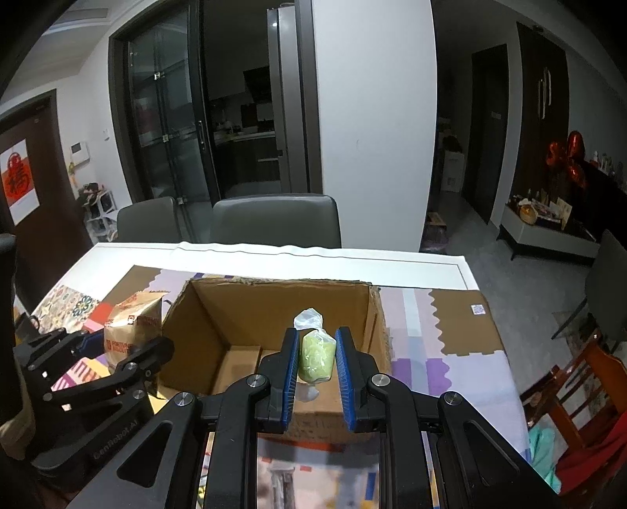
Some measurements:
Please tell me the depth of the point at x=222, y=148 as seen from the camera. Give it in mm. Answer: I'd estimate 3001 mm.
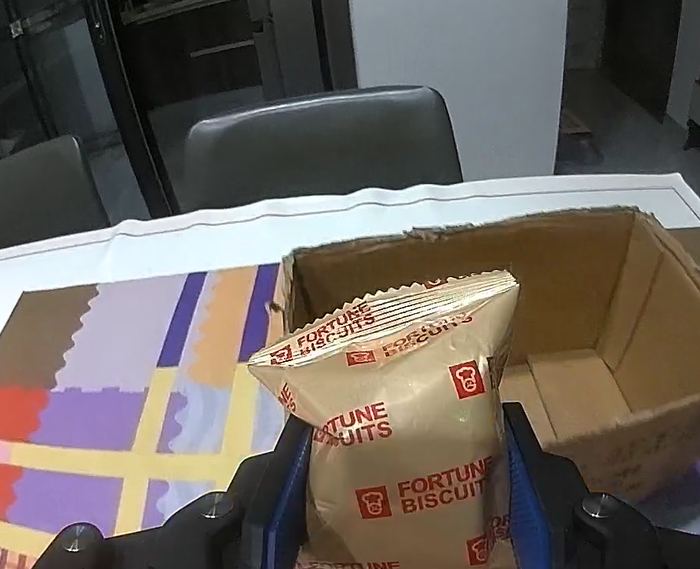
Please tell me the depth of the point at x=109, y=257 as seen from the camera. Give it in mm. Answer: I'd estimate 602 mm.
